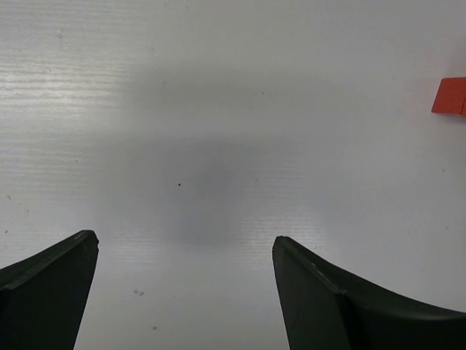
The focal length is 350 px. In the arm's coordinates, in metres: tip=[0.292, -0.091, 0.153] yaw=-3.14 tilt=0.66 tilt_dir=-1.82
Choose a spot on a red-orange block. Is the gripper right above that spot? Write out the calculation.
Red-orange block: pixel (453, 88)
Where the gripper would land: (157, 179)
Gap right in the picture ≈ 0.248 m
Gap up in the picture ≈ 0.075 m
Picture right, in the arm's axes = (cos(yaw), sin(yaw)) = (cos(-3.14), sin(-3.14)) = (-1.000, -0.002)
Picture up, in the arm's axes = (-sin(yaw), cos(yaw)) = (0.002, -1.000)
Move = gap right × picture right + gap up × picture up = 0.248 × (-1.000, -0.002) + 0.075 × (0.002, -1.000) = (-0.248, -0.075) m
Goal = tip + move = (0.292, -0.091) + (-0.248, -0.075) = (0.044, -0.166) m
Length of the move = √((-0.248)² + (-0.075)²) = 0.259 m
Lined up (within 0.02 m)? 0.259 ≥ 0.02, so no
